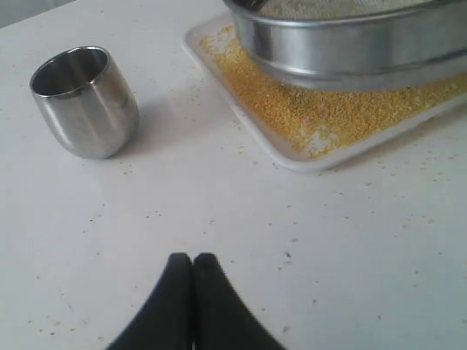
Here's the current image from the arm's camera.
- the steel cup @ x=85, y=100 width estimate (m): 0.070
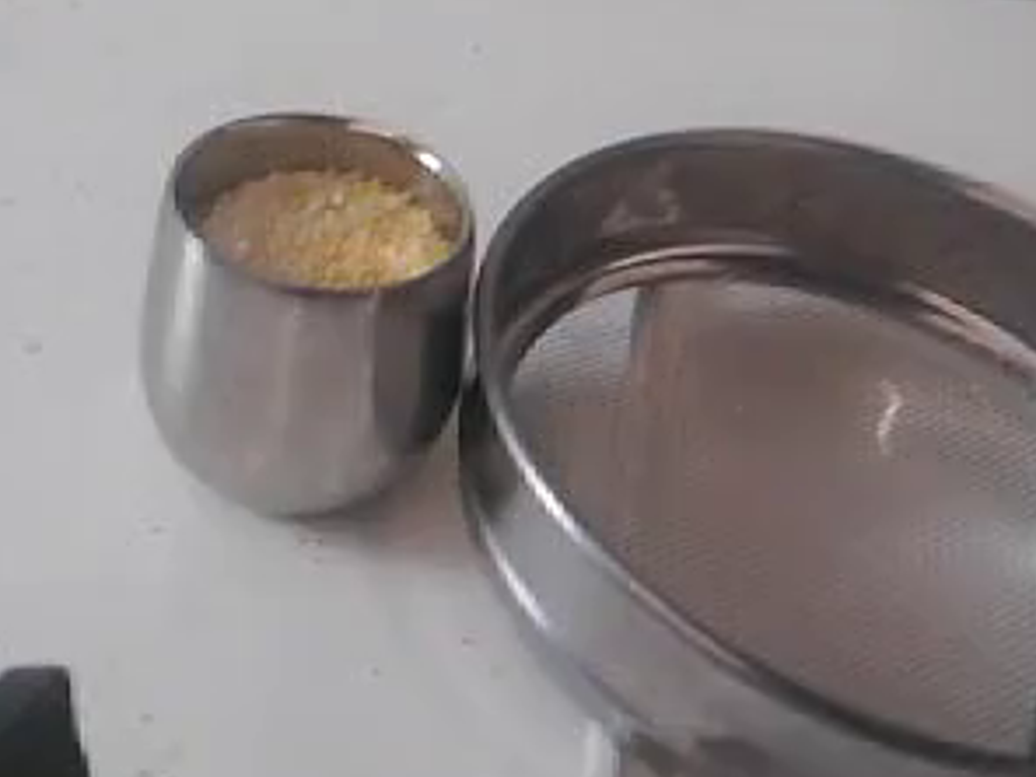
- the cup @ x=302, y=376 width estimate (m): 0.070
